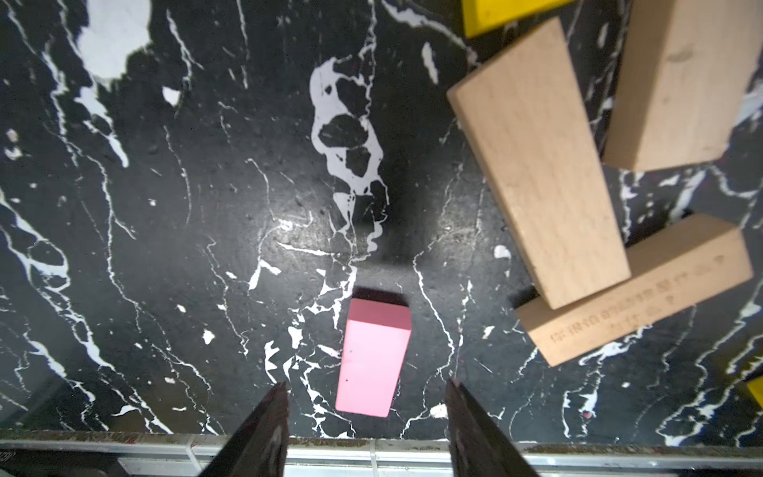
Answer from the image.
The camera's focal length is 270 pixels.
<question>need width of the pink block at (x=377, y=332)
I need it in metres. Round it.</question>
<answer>0.03 metres, roughly.</answer>
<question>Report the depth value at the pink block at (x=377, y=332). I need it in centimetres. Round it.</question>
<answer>It's about 12 centimetres away.</answer>
